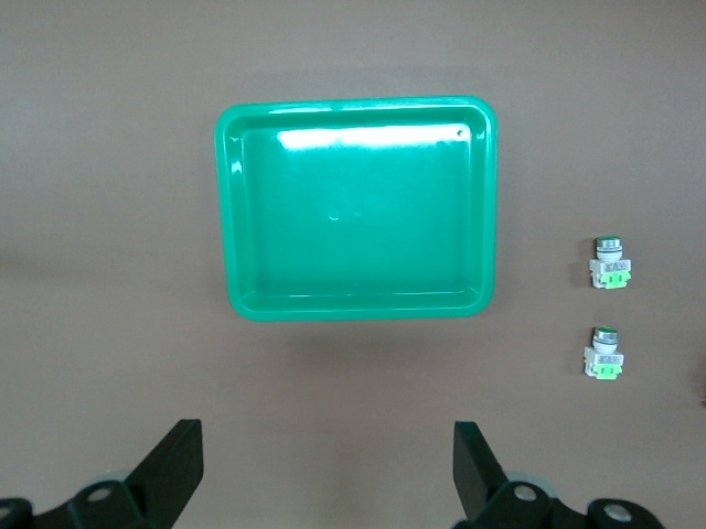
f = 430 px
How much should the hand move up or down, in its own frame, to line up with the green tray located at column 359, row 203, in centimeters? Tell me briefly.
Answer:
Move 11.2 centimeters up.
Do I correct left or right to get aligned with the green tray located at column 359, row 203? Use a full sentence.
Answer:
The green tray located at column 359, row 203 is positioned to the gripper's right.
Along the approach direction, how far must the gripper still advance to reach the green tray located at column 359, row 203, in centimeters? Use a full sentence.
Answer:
Counting only the direction the gripper points, the green tray located at column 359, row 203 is ahead of the jaw tips by 38.6 centimeters.
